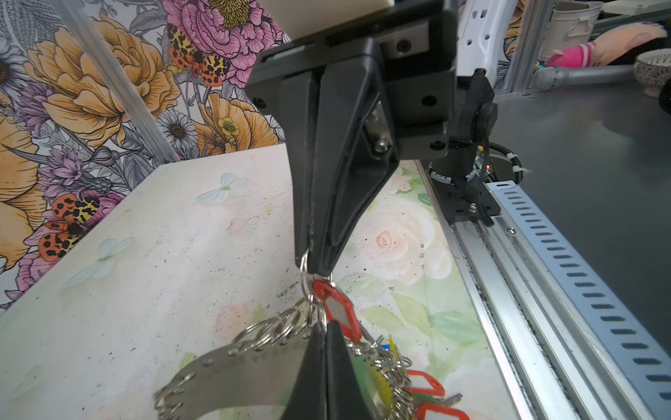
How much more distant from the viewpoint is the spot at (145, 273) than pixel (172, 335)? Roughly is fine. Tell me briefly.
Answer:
by 91 millimetres
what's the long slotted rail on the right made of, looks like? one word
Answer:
Metal
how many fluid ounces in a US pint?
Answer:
16 fluid ounces
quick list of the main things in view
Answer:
Black robot gripper, chain with red parts, floral table covering, floral backdrop, metal rail, bowl
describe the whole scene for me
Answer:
A black robotic gripper hangs over a table with a pale floral and dragonfly covering, with a silvery chain and some red pieces at its fingertips. Behind it is a bold floral backdrop with orange and purple flowers and ladybirds. A slotted metal rail runs down the right side, next to a dark surface with a bowl and other items at the far end.
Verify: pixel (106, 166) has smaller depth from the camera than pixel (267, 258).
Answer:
no
